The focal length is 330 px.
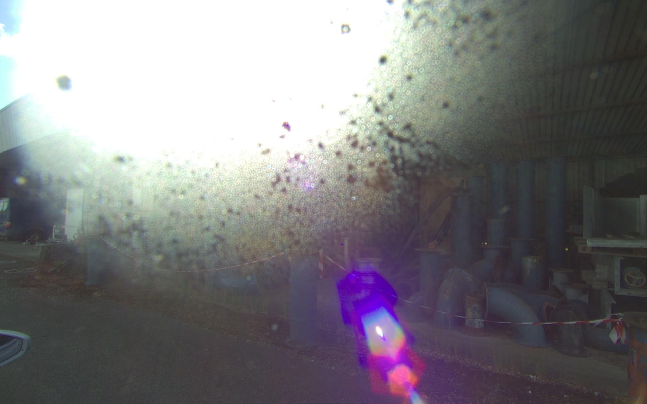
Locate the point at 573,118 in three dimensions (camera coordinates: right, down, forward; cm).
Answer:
(811, -282, 1077)

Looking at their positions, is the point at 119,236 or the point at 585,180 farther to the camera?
the point at 585,180

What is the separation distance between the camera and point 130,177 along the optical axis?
39.0ft

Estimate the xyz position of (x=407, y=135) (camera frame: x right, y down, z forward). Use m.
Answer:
(3.25, -2.72, 12.85)

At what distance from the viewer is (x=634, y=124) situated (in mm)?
10953

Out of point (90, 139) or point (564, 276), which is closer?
point (564, 276)

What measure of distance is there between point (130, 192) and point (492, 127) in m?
13.3

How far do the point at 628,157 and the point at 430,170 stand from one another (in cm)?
808

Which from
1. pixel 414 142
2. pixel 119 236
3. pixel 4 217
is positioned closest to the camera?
pixel 119 236

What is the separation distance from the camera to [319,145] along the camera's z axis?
15.2 m

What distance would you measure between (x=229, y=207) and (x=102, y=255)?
118 inches

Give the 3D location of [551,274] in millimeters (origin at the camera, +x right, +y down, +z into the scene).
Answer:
(4132, 1168, 6008)

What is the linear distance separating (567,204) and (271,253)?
18.4 feet

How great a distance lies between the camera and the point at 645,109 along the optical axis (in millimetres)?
9812

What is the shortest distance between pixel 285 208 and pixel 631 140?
14.0 metres

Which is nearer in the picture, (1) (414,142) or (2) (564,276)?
(2) (564,276)

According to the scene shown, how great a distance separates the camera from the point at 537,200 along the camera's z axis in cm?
639

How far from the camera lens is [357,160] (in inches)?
681

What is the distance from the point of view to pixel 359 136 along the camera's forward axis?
13967 mm

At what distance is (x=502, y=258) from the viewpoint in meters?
5.51

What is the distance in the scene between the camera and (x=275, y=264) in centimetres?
680

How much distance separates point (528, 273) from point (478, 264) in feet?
2.63

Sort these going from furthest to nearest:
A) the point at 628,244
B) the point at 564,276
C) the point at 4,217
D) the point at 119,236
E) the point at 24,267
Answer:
the point at 4,217, the point at 24,267, the point at 119,236, the point at 564,276, the point at 628,244
